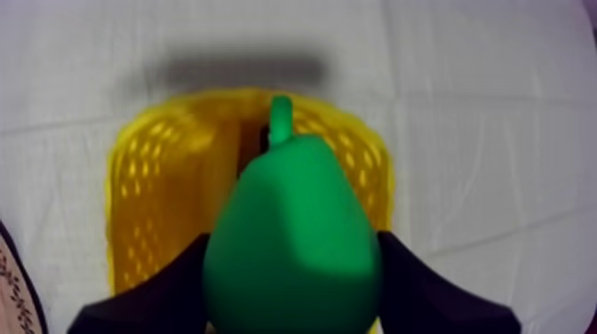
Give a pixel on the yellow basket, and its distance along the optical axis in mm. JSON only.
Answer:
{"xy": [155, 178], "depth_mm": 222}

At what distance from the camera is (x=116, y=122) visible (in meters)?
0.264

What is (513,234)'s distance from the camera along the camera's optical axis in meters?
0.384

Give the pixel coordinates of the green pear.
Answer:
(293, 235)

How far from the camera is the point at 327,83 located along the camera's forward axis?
31.2 cm

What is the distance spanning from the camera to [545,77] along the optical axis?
0.396 metres

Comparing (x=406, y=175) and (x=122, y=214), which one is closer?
(x=122, y=214)

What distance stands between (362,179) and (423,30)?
0.200 metres

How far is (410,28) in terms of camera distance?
334 millimetres

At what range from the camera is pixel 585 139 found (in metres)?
0.430

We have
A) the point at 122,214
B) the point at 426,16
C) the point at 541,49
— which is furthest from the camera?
the point at 541,49

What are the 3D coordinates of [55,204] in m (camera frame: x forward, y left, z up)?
(0.250, 0.228, -0.033)

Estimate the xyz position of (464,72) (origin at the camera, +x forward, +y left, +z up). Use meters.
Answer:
(0.353, -0.177, 0.109)

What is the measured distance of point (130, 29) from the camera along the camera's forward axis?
263 millimetres

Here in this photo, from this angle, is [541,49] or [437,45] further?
[541,49]

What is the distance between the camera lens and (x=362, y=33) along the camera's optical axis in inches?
12.61

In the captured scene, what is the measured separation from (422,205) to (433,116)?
0.094m

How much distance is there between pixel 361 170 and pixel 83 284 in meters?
0.268

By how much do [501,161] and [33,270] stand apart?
1.721ft
